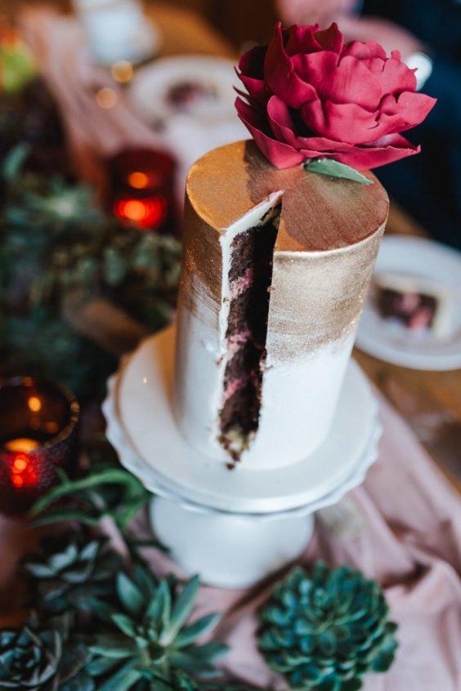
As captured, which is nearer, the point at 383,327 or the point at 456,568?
the point at 456,568

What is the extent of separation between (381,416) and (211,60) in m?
0.90

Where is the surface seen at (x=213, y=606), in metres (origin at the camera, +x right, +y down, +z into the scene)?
(-0.01, 0.23, 0.57)

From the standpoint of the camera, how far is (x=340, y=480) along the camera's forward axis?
51cm

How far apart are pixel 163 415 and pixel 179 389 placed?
4 cm

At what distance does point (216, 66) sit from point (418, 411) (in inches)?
33.9

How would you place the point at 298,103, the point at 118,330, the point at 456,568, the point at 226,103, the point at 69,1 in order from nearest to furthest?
1. the point at 298,103
2. the point at 456,568
3. the point at 118,330
4. the point at 226,103
5. the point at 69,1

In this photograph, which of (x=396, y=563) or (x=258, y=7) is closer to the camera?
(x=396, y=563)

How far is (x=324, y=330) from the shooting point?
0.43 metres

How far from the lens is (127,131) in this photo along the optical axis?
110 centimetres

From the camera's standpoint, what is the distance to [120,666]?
0.48m

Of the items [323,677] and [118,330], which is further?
[118,330]

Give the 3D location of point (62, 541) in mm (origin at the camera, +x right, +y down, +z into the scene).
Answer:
(-138, 161, 539)

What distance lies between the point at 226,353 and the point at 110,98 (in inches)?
35.1

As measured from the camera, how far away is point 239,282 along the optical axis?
43 centimetres

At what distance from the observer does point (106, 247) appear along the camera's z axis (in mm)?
762

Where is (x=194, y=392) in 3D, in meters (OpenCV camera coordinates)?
(-0.03, 0.03, 0.48)

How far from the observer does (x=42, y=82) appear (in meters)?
1.20

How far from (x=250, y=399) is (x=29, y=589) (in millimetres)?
239

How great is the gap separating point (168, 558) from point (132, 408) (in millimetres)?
153

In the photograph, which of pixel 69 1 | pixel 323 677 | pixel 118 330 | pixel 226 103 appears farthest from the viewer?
pixel 69 1

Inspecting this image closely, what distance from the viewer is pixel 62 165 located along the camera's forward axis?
3.30 feet

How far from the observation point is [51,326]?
0.77 metres
